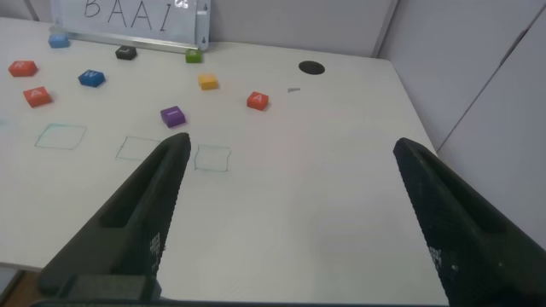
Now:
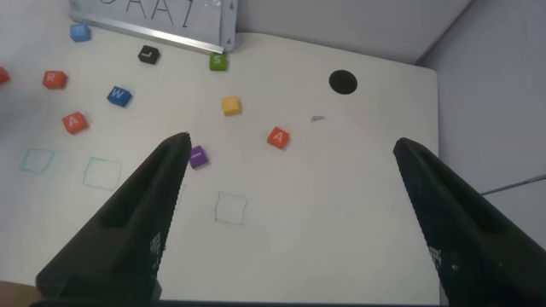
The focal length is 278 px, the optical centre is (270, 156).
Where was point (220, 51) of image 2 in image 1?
[195, 48]
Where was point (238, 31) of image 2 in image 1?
[211, 42]
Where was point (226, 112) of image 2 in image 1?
[203, 87]
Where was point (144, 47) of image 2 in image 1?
[122, 46]
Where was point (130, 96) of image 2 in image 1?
[104, 80]
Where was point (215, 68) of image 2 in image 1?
[191, 61]
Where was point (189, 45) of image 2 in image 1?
[166, 45]
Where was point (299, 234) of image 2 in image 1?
[294, 176]
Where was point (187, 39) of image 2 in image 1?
[164, 41]
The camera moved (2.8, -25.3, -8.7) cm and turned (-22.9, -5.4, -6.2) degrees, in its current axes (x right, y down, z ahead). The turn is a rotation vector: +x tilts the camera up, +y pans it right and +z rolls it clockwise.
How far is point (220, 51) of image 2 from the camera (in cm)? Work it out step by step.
In image 1: (195, 48)
Lens distortion: small
Without the rotation = (195, 48) rotated by (22.9, 5.4, 6.2) degrees = (227, -118)
Shift in y = -118 - 51 = -169 px
Pixels from centre = -118 - 156 = -274 px
Depth = (focal length * move down - pixels from centre * move ahead) / shift = (278 * (-25.3) - (-274) * (-8.7)) / (-169) = (-7033.4 - 2383.8) / (-169) = -9417.2 / (-169) = 55.7 cm
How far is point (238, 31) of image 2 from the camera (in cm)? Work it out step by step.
In image 1: (211, 42)
Lens distortion: small
Without the rotation = (211, 42) rotated by (22.9, 5.4, 6.2) degrees = (248, -127)
Shift in y = -127 - 31 = -158 px
Pixels from centre = -127 - 156 = -283 px
Depth = (focal length * move down - pixels from centre * move ahead) / shift = (278 * (-25.3) - (-283) * (-8.7)) / (-158) = (-7033.4 - 2462.1) / (-158) = -9495.5 / (-158) = 60.1 cm
